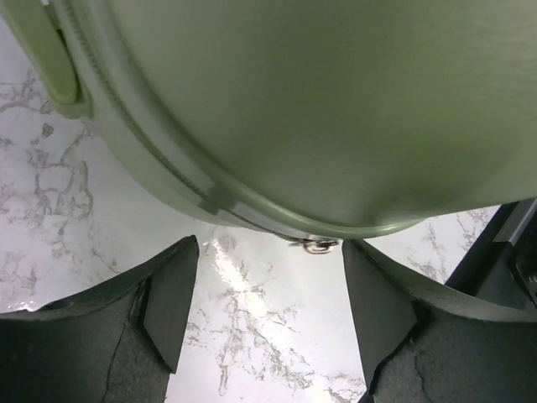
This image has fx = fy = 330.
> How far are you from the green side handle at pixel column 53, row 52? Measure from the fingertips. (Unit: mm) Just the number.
110
